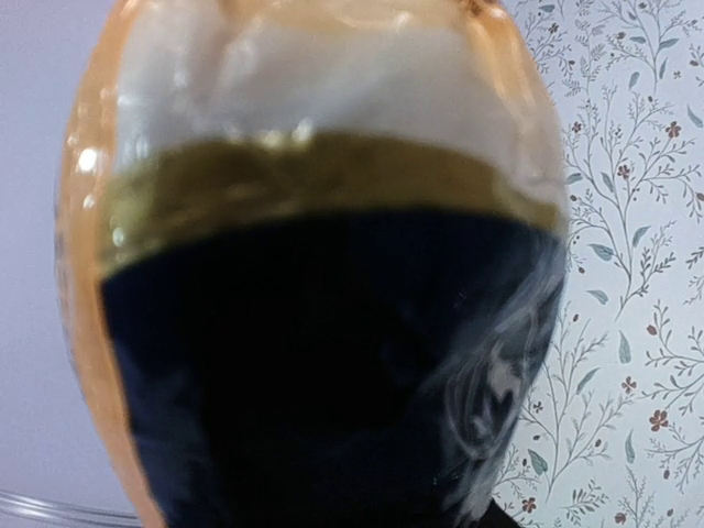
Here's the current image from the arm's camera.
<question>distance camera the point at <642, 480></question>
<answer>0.220 m</answer>
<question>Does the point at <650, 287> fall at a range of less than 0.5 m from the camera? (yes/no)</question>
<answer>yes</answer>
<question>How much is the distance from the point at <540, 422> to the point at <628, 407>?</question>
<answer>0.098 m</answer>
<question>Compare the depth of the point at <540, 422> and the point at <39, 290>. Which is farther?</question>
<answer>the point at <39, 290></answer>
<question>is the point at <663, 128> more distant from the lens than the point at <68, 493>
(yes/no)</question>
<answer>no</answer>
